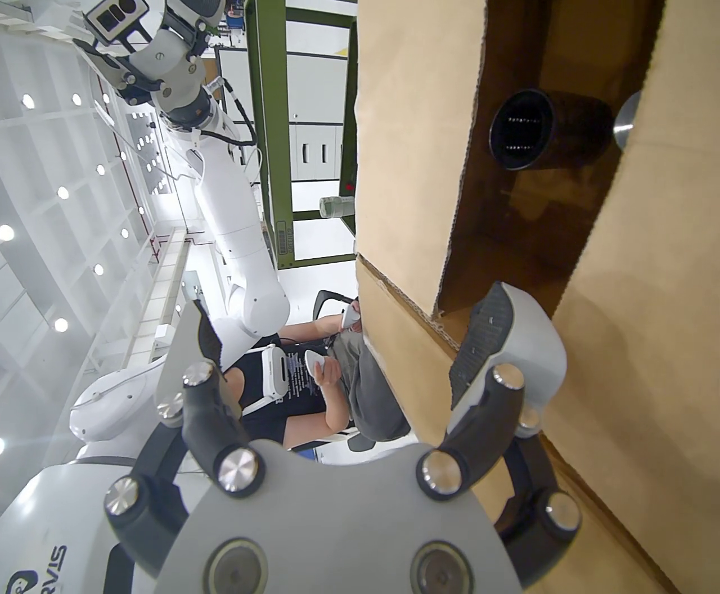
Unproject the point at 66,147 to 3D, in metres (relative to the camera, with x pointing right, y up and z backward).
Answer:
(-4.987, 2.457, -4.282)

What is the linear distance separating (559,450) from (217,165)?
48.2 cm

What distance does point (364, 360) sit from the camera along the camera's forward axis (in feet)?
2.159

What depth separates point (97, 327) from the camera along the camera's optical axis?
452.9cm

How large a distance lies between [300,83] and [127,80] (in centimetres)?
155.2

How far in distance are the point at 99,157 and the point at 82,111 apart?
860 mm

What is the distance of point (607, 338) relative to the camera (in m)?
0.081

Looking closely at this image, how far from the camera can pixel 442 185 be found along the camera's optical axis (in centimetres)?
13.5

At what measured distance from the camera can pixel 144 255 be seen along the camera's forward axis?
19.153 ft

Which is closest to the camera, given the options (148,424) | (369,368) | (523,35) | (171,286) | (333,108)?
(523,35)

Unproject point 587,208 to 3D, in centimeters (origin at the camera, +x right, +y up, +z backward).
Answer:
(18.7, 6.1, -19.7)

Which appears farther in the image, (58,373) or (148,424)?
(58,373)

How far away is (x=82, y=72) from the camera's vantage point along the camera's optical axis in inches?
181.95

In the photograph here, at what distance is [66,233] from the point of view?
418.3cm

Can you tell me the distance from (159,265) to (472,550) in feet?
24.017

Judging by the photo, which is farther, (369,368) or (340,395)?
(340,395)

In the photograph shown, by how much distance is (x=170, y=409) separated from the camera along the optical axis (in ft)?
0.251
